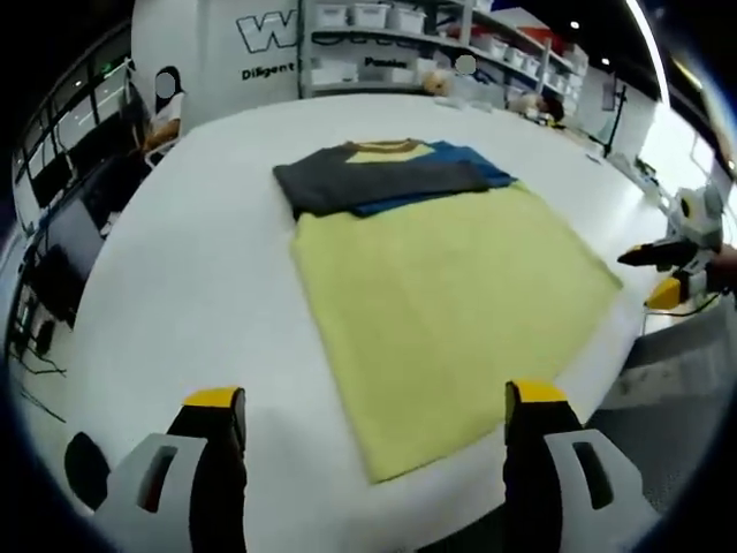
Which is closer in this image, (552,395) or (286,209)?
(552,395)

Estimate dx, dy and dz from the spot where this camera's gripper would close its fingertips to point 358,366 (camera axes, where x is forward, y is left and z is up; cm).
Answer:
(2.8, 0.7, -0.9)

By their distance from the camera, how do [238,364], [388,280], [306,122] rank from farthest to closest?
[306,122]
[388,280]
[238,364]

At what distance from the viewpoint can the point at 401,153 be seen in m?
0.36

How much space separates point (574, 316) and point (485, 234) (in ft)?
0.43

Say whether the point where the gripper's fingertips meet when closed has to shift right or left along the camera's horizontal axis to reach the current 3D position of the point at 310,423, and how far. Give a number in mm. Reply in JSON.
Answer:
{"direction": "left", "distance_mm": 36}

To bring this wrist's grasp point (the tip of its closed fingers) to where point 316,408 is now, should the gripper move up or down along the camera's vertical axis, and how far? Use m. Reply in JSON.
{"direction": "down", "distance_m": 0.031}

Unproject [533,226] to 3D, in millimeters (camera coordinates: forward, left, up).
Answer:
(264, -208, 64)

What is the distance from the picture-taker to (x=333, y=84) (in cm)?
152.8

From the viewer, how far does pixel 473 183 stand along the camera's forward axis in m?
0.31

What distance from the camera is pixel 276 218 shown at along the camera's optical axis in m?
0.25

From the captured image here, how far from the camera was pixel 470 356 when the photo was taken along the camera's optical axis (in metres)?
0.16

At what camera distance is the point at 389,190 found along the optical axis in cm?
27.6

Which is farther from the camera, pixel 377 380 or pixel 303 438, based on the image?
pixel 377 380

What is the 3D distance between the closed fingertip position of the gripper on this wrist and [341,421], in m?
0.04

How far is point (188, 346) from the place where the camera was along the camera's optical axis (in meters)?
0.15

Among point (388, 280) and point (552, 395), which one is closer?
point (552, 395)

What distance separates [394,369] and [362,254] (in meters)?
0.10

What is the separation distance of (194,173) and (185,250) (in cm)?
25.1

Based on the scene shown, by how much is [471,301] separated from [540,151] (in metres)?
0.68

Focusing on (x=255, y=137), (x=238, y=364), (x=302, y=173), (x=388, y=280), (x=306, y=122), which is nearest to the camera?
(x=238, y=364)

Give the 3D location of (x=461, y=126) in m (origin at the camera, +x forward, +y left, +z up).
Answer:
(0.566, -0.247, 0.423)

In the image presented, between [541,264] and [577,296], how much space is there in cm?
5.7

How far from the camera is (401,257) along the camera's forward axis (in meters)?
0.21

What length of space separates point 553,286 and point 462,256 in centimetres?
10.7

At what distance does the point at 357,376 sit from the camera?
0.484ft

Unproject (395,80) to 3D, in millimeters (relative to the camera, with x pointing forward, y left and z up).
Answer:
(1751, -206, 1838)
